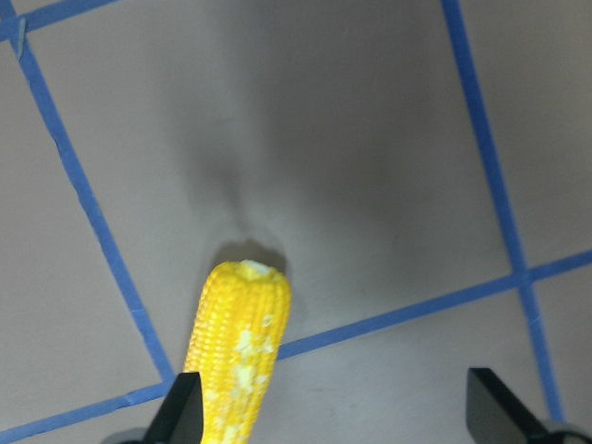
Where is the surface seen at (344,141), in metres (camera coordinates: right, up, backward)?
(0.029, 0.048, -0.260)

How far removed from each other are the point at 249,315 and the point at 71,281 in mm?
125

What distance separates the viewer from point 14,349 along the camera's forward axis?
28.5 cm

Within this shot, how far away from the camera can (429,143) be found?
260 mm

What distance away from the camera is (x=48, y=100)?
25.3 centimetres

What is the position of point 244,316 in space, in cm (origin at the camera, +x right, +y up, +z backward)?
(-2.8, -5.1, -23.3)

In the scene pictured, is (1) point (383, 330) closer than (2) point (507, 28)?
No

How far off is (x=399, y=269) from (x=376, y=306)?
1.11 inches

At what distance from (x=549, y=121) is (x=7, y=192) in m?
0.329

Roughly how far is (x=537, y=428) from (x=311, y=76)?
8.03 inches

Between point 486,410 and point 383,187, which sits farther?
point 383,187

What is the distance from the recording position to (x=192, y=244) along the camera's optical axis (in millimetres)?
273

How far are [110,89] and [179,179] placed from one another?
6.4 cm

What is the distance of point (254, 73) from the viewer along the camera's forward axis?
0.824 ft

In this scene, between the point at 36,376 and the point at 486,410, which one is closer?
the point at 486,410

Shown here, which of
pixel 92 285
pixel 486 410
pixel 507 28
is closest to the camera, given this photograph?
pixel 486 410

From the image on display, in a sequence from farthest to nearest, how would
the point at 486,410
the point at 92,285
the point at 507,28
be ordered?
the point at 92,285, the point at 507,28, the point at 486,410

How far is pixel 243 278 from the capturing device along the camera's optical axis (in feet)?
0.780

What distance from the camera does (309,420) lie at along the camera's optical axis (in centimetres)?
29.9

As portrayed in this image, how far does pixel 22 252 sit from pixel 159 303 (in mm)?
89

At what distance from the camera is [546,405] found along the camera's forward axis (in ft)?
0.978

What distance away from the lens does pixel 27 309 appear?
10.99 inches

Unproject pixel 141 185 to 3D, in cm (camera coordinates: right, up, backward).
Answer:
(-9.4, 2.2, -26.4)
